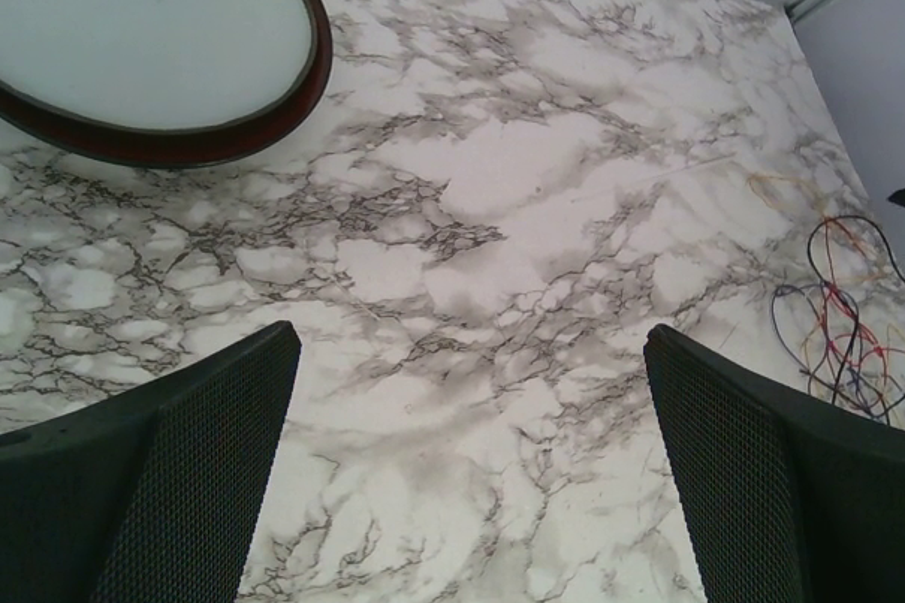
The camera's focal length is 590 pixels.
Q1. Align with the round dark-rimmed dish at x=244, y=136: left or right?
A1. left

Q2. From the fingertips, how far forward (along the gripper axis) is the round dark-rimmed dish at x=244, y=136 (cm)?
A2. 18

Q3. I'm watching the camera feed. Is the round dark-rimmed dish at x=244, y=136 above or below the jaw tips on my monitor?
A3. above

